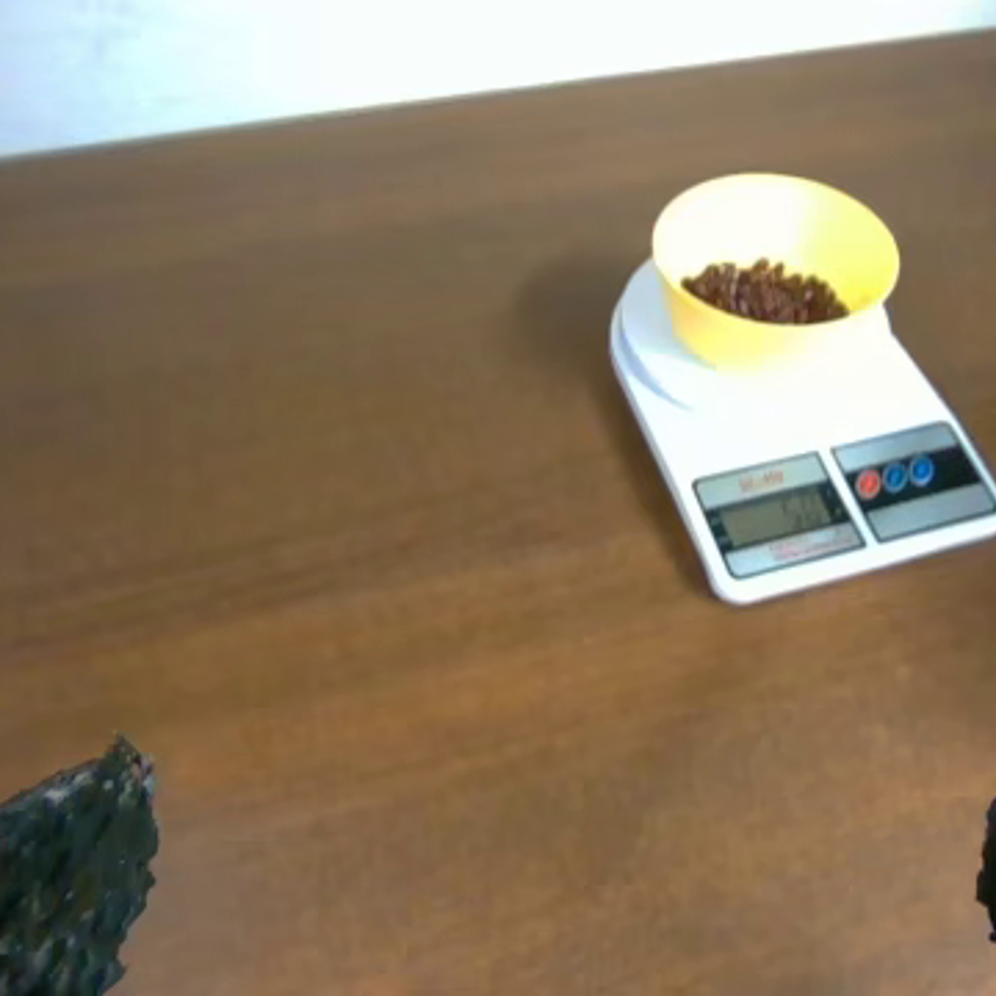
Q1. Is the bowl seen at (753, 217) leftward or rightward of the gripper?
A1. right

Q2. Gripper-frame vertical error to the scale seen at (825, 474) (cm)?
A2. down: 10.7 cm

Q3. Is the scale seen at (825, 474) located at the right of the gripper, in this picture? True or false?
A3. true

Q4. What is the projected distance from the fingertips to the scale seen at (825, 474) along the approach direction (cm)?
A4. 32.3 cm

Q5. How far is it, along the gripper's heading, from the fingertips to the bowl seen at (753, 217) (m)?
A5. 0.427 m

